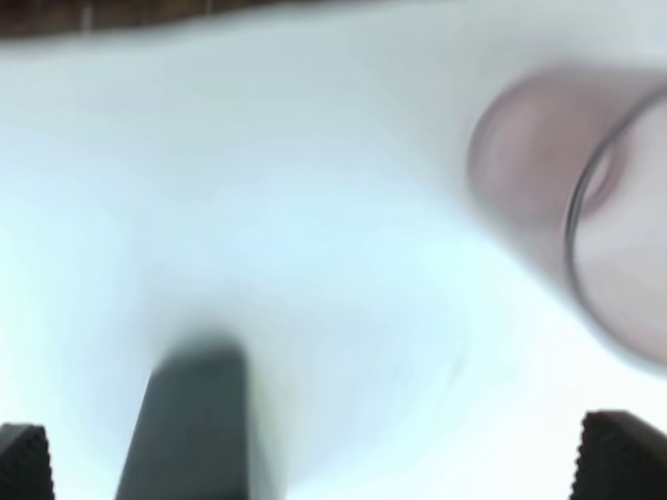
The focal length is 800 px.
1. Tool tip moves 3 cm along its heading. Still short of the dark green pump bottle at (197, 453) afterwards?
yep
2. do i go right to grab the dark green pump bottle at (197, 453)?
nope
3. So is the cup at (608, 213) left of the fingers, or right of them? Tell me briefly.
Confirmed: right.
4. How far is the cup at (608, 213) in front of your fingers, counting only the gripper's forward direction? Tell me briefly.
The cup at (608, 213) is 14.0 cm ahead.
